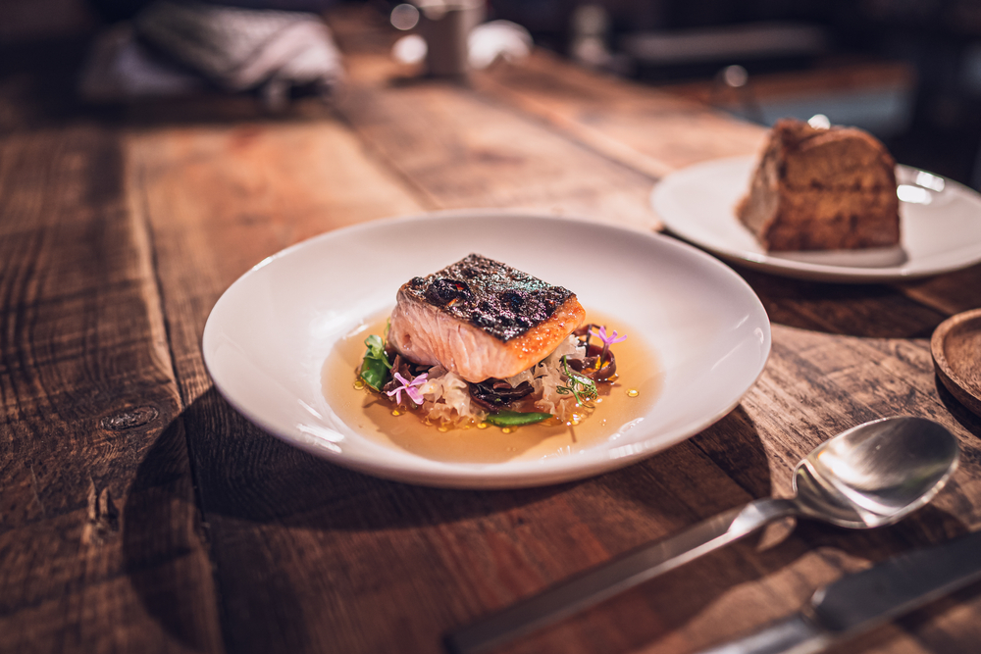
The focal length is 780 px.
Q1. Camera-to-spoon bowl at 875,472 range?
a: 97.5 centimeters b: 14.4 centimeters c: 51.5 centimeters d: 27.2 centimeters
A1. d

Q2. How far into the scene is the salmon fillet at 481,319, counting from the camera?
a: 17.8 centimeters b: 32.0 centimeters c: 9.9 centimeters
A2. b

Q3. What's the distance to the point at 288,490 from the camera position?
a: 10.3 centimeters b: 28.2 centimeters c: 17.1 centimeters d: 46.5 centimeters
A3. b

